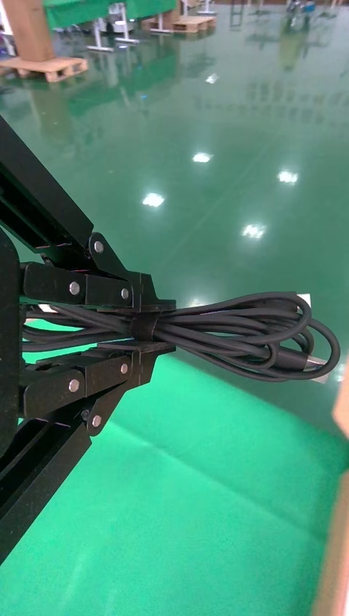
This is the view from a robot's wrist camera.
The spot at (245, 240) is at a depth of 55.9 centimeters.
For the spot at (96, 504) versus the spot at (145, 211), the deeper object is the spot at (145, 211).
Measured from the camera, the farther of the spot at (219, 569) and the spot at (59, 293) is the spot at (219, 569).
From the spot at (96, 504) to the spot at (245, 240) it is 45.1 centimeters.
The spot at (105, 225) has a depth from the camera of 62.9 centimeters.
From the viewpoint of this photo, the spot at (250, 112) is 91.1 centimeters away.
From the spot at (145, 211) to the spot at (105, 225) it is 8.6 centimeters.
